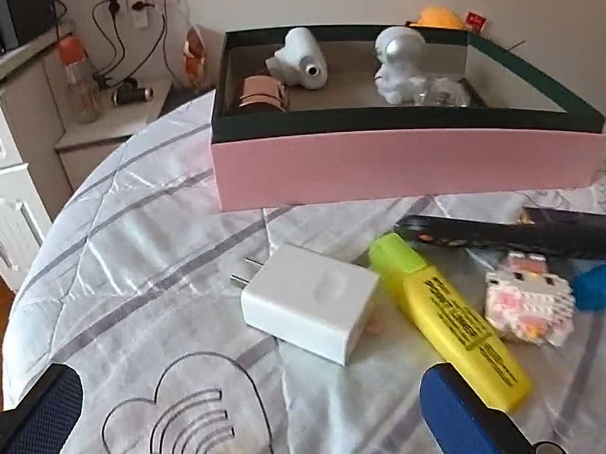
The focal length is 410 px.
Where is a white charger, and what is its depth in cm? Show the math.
Location: (310, 299)
Edge pixels: (282, 339), (319, 253)
Apparent span = √((319 - 282)² + (339 - 253)²) = 94 px
Physical span ≈ 4.0 cm
Distance = focal length × physical span / apparent span = 410 × 4.0 / 94 = 17.4 cm
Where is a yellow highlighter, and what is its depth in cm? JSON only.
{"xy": [469, 344], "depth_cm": 14.0}
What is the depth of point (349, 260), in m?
0.197
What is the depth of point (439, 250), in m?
0.195
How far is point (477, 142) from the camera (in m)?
0.208
